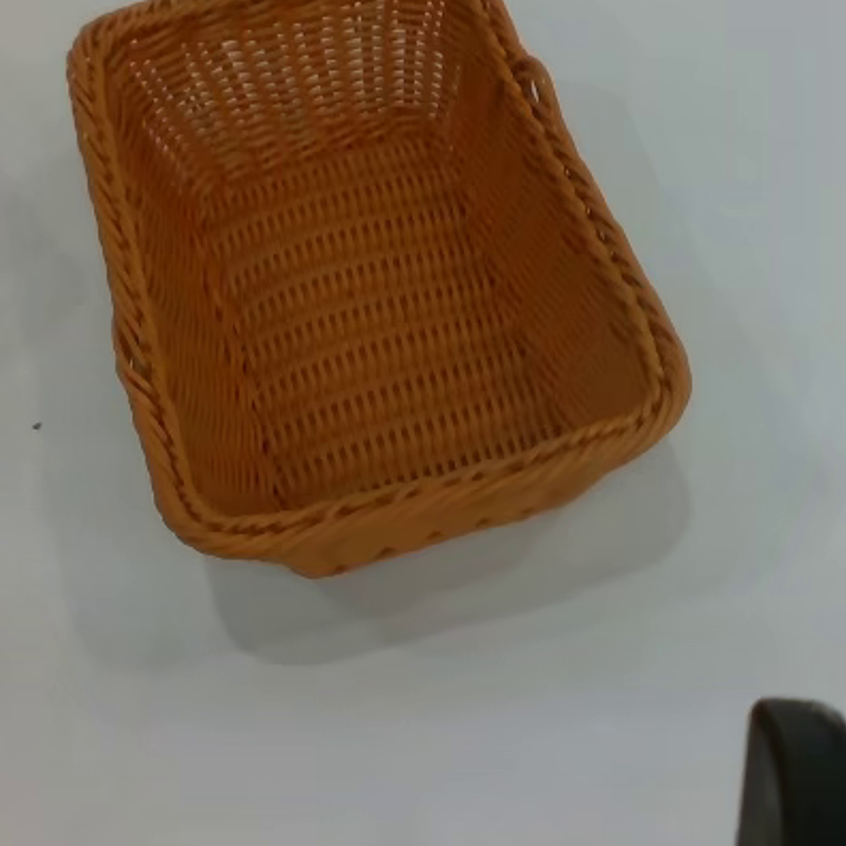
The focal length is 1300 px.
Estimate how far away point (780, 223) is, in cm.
61.4
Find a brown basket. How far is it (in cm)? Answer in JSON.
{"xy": [394, 330], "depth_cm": 57.9}
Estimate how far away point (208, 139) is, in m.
0.614
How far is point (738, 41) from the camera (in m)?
0.682
